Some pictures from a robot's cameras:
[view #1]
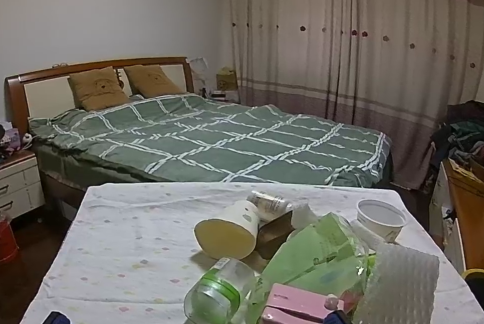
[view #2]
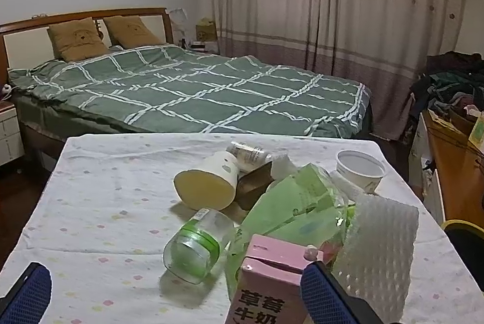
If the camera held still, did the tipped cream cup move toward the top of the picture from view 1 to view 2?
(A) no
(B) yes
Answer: B
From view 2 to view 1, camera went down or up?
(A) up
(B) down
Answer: A
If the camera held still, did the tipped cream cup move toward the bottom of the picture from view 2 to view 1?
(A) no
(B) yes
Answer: B
